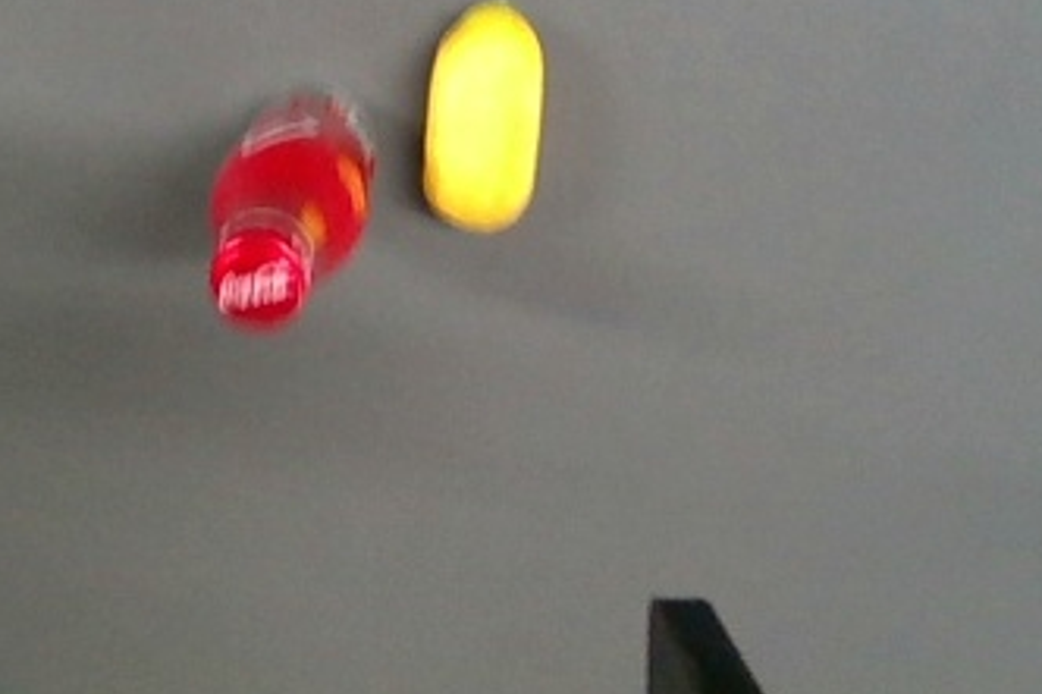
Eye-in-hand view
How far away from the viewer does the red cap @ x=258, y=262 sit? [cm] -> 32.9 cm
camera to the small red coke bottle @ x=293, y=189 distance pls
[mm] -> 361 mm
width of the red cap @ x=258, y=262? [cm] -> 2.6 cm
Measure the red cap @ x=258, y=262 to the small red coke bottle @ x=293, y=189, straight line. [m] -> 0.038 m
